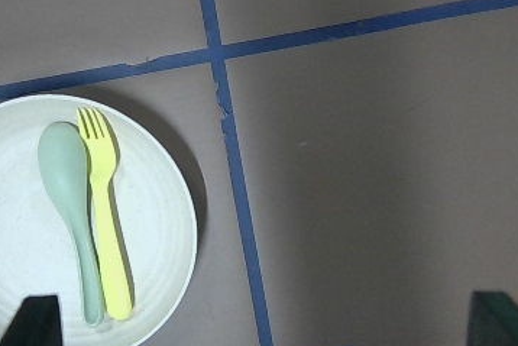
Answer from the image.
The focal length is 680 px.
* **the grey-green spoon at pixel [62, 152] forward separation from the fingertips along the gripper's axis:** 12.1in.
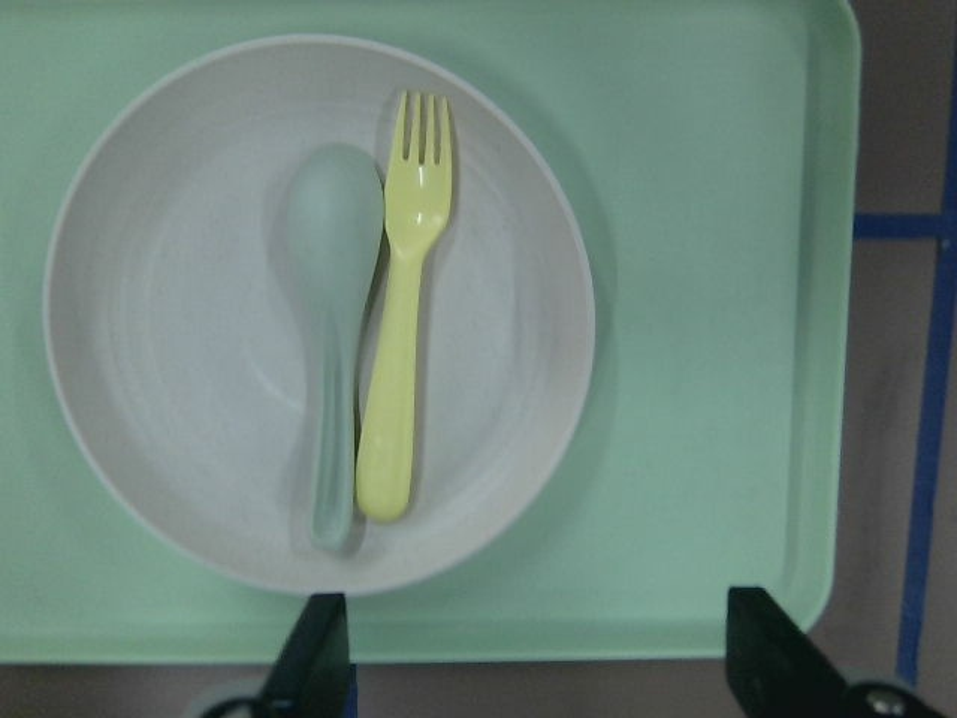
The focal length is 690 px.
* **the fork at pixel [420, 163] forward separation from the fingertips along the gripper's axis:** 4.6in.
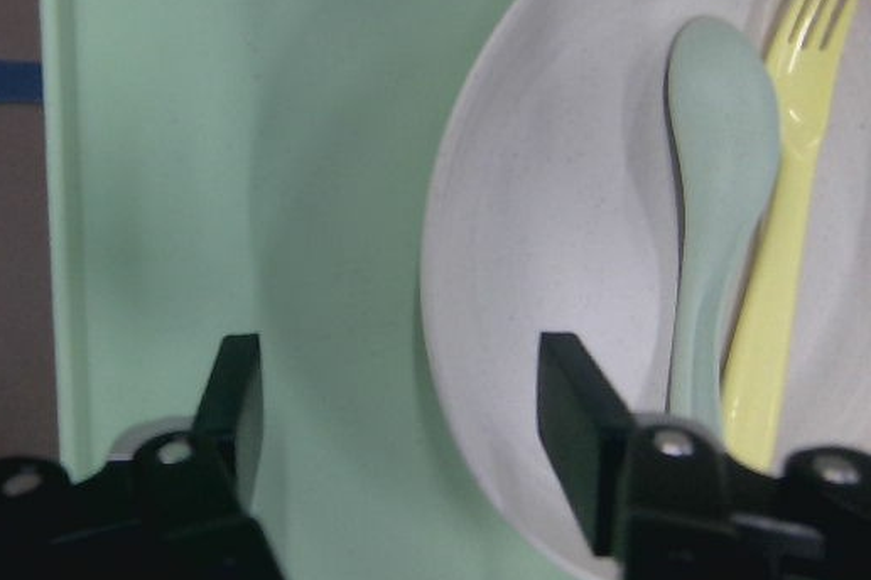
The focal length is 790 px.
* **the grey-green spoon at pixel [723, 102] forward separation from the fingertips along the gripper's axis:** 2.7in.
